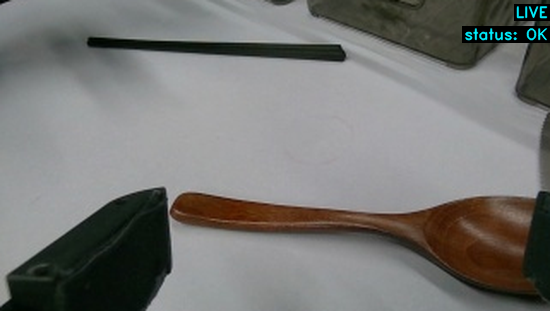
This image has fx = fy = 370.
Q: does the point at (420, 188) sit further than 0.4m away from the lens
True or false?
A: False.
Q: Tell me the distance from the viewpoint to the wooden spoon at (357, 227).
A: Roughly 0.153m.
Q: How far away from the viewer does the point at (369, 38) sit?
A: Roughly 0.267m.
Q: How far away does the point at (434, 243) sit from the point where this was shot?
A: Roughly 0.136m.
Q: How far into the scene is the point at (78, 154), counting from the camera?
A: Roughly 0.246m.
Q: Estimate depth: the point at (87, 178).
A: Roughly 0.227m.
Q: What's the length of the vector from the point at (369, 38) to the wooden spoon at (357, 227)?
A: Roughly 0.166m.
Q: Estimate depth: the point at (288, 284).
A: Roughly 0.151m.
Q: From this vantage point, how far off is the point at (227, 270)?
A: Roughly 0.162m.
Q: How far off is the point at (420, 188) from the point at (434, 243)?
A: Roughly 0.038m.
